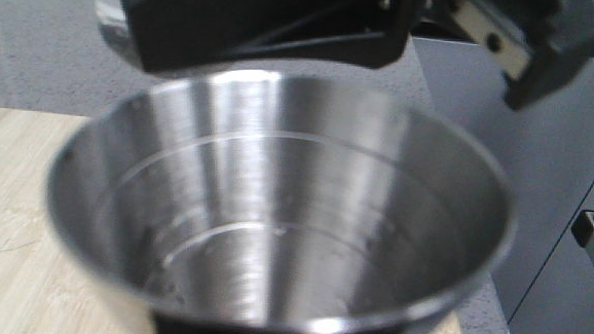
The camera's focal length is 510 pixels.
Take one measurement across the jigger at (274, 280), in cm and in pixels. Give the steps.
Real span ≈ 5.2 cm
Edges: (91, 280), (482, 280)
Span in the image = 482 - 91 = 391 px
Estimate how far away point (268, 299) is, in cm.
13.1
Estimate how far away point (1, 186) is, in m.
0.275
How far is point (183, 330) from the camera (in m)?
0.053
